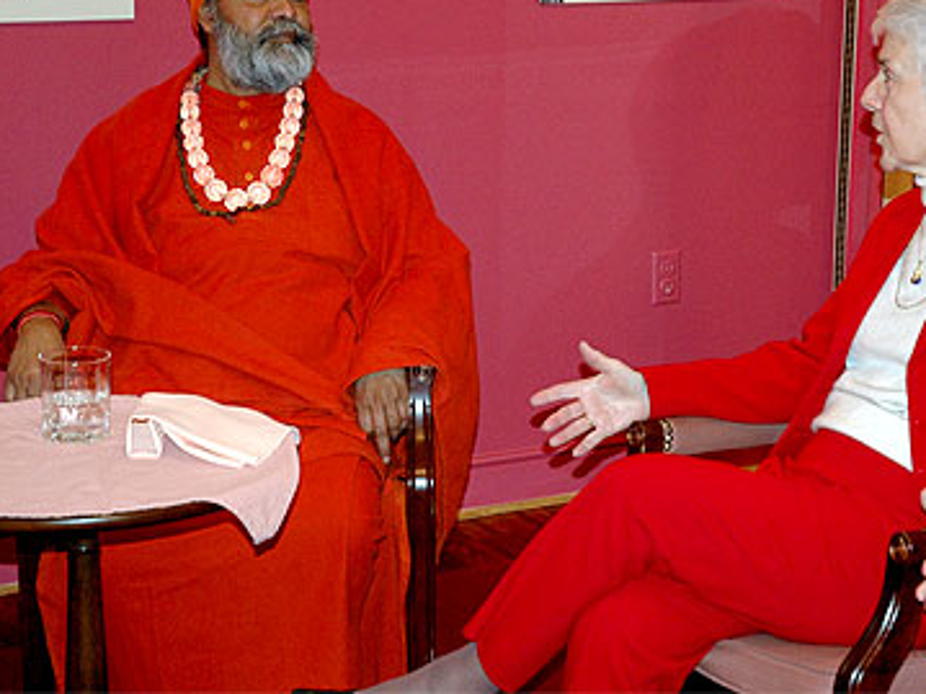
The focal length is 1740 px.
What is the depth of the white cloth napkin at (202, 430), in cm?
283.5
